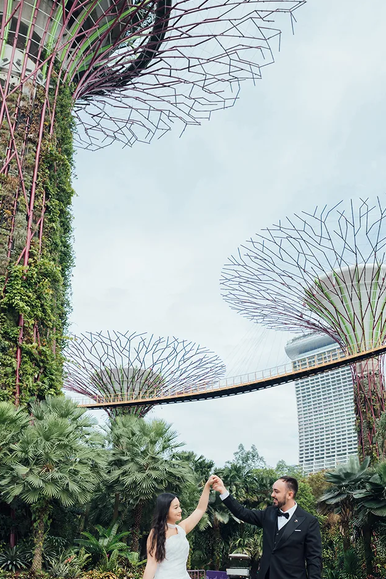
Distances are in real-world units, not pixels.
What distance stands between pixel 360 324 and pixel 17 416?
67.1 feet

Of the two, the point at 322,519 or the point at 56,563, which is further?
the point at 322,519

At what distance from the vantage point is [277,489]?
172 inches

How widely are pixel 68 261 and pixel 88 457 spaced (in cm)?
998

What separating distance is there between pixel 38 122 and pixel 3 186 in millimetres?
3684

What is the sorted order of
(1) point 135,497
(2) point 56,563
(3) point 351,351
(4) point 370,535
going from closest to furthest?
(2) point 56,563, (1) point 135,497, (4) point 370,535, (3) point 351,351

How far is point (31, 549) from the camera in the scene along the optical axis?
62.8 ft

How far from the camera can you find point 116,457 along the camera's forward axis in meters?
23.0

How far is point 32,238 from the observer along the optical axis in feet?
80.2

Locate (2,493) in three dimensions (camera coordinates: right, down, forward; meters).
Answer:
(-5.39, 5.76, 17.23)

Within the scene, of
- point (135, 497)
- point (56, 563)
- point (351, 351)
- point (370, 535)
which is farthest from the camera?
point (351, 351)

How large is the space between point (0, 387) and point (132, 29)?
17.2 m

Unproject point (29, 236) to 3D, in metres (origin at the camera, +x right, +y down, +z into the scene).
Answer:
(-6.34, -2.03, 24.22)

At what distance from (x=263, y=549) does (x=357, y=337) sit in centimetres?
2980

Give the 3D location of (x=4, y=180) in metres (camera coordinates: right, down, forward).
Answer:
(-7.33, -4.19, 24.43)

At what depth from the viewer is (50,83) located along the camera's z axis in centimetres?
2727

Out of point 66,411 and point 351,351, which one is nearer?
point 66,411

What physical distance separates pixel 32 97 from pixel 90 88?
413cm

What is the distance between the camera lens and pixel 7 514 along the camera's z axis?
1987 cm

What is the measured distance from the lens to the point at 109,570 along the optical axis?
19529mm

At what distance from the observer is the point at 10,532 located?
1968cm

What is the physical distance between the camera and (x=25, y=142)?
84.7 ft

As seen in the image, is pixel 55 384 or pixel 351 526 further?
pixel 351 526
